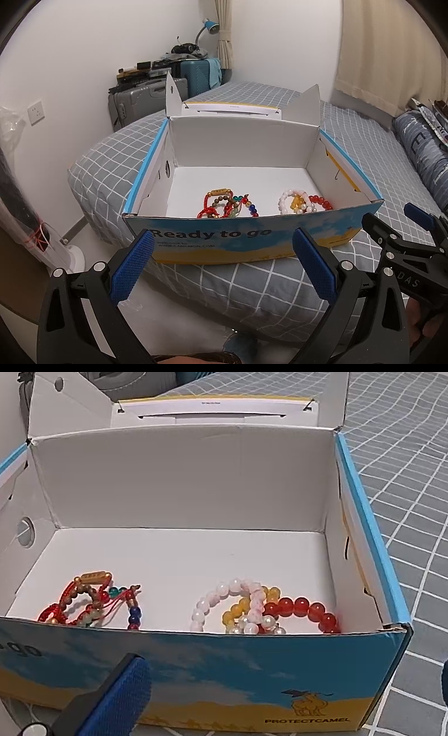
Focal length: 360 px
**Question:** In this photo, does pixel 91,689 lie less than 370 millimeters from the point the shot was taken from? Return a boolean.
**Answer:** true

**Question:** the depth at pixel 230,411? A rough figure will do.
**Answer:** about 543 millimeters

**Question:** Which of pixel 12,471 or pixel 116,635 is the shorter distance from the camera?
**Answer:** pixel 116,635

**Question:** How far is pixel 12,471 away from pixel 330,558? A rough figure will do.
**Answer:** about 341 millimeters

